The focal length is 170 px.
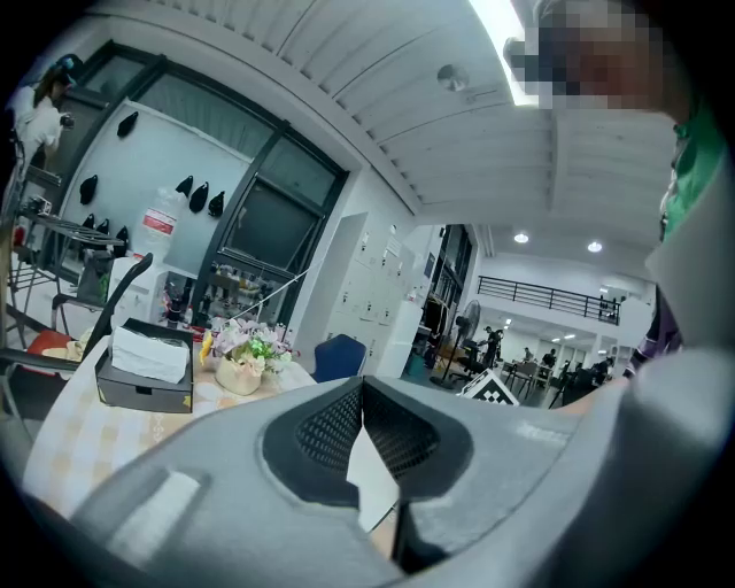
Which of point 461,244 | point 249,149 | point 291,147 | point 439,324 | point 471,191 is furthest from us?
point 461,244

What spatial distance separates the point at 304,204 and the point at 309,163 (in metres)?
0.614

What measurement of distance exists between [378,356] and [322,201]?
78.68 inches

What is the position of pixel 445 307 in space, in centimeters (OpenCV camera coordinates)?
(177.3, 34.0, 355.3)

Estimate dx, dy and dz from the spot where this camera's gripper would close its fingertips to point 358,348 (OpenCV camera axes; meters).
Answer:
(-0.038, 0.358, 1.107)

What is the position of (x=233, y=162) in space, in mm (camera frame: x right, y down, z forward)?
(-1231, -1232, 1197)

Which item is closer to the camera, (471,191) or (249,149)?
(249,149)

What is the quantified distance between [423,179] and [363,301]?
1.896 metres

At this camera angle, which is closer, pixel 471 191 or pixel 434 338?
pixel 471 191

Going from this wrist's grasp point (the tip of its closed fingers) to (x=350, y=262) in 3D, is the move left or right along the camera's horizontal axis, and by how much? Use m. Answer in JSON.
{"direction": "left", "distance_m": 0.108}

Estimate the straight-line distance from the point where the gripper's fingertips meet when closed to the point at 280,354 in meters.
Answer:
0.416

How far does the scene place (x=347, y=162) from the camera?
5.907ft

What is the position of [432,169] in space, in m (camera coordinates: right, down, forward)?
(0.873, -1.542, 1.844)

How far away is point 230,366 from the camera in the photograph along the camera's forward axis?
36.2 cm

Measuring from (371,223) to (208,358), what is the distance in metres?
1.440

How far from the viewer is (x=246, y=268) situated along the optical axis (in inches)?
57.76

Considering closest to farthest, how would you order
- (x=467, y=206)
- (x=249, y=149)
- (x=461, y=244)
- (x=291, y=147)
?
(x=249, y=149) → (x=291, y=147) → (x=467, y=206) → (x=461, y=244)

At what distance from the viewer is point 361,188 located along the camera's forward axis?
1.859m

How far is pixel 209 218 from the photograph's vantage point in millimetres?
1185

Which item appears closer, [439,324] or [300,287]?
[300,287]

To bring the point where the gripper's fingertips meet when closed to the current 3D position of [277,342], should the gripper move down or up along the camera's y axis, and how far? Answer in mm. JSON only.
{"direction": "down", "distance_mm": 97}

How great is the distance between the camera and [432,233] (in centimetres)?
317.0

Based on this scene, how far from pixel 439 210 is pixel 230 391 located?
9.715 ft

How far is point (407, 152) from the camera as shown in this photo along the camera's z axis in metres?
1.725

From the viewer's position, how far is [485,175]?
1569 mm

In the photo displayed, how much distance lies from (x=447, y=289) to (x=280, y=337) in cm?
454.9

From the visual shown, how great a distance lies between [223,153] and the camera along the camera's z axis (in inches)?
43.36
